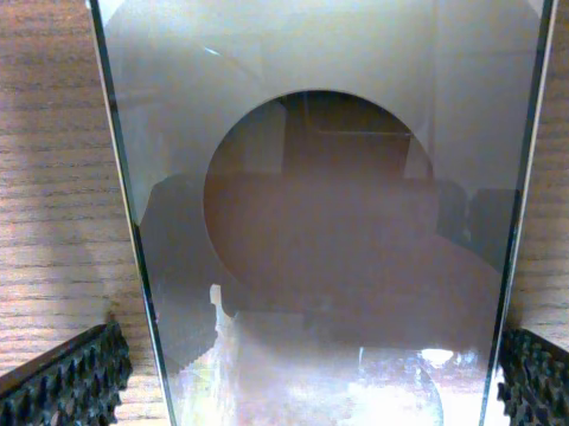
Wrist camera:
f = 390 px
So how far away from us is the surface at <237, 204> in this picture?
8.0 cm

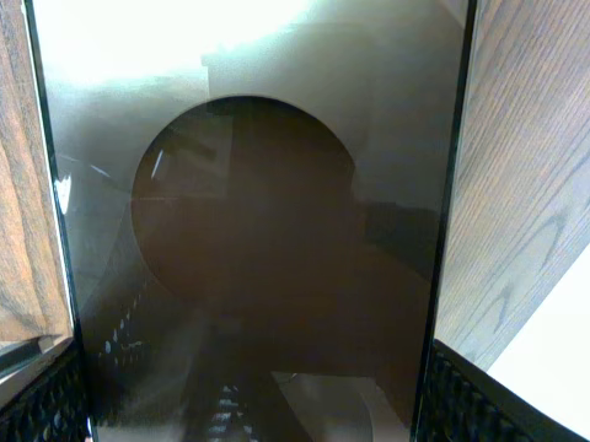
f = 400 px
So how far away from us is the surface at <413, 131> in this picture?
7.8 cm

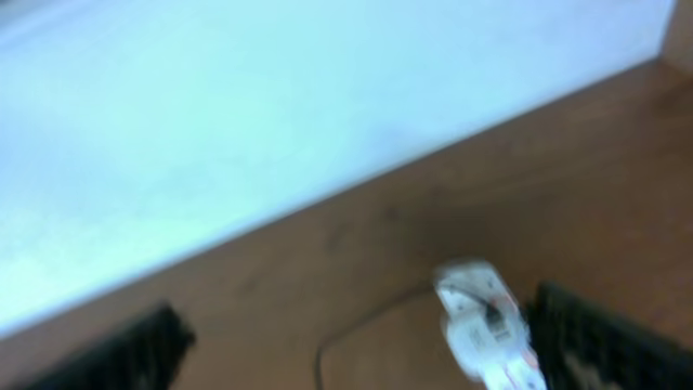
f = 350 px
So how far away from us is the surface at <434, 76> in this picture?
46.1 cm

